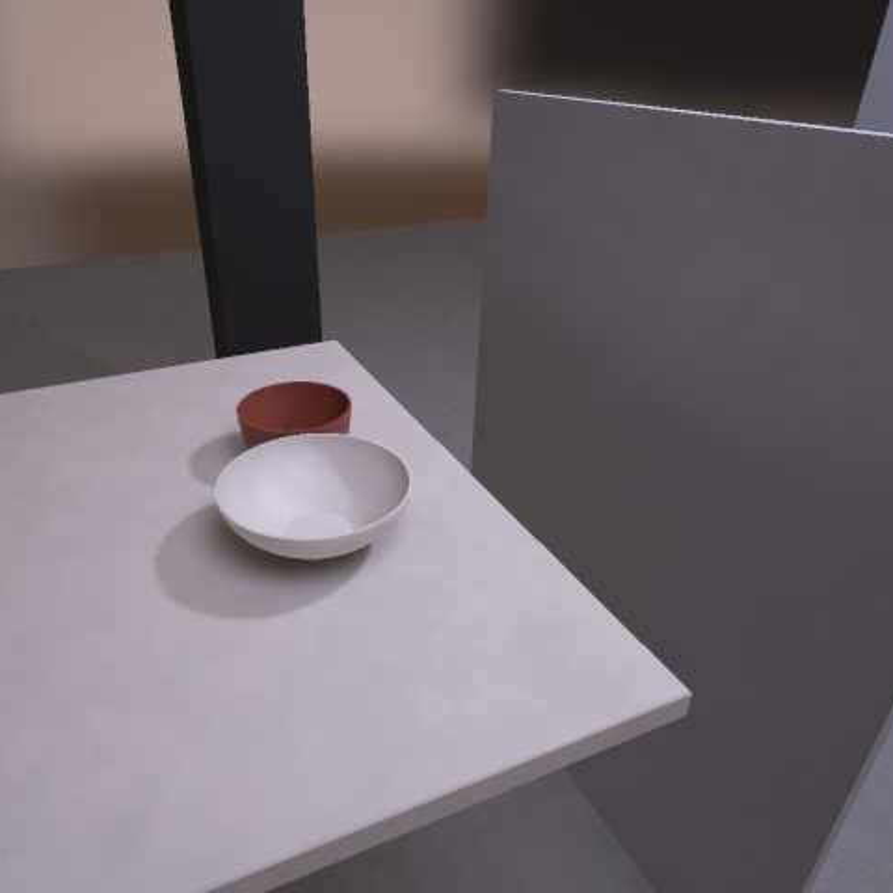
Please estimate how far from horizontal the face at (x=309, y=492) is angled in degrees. About 35 degrees.
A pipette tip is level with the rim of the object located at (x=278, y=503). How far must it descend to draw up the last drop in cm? About 7 cm.
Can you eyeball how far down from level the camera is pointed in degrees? About 30 degrees.
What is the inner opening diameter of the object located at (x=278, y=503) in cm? About 20 cm.
